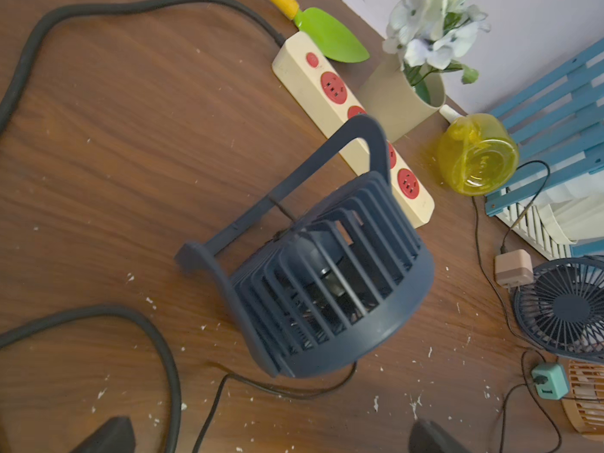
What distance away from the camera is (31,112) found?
0.20 meters

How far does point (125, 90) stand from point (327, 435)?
337mm

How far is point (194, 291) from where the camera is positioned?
8.59 inches

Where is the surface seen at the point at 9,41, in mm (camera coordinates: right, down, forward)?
(-222, -132, 207)

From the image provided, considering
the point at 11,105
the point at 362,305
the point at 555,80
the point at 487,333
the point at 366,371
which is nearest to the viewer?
the point at 362,305

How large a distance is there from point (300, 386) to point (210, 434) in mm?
86

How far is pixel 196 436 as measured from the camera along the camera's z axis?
185mm

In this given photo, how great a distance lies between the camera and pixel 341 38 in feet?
1.43

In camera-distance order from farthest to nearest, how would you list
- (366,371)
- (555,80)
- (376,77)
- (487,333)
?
(555,80), (487,333), (376,77), (366,371)

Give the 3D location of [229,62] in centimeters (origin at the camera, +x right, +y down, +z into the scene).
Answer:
(-8.5, -17.2, 33.7)

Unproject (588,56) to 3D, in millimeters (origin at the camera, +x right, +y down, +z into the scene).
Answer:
(434, -242, 527)

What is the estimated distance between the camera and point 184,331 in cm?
20.4

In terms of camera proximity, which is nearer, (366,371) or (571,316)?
(366,371)

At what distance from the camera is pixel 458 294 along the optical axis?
17.52 inches

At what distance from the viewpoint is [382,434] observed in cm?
28.3

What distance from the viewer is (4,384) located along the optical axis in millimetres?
136

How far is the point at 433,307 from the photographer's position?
0.40 m

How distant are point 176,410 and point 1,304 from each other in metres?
0.12

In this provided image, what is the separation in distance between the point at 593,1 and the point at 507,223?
322 mm

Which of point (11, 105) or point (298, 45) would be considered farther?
point (298, 45)

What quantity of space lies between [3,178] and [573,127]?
0.68 meters

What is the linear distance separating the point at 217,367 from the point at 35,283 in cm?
13.3
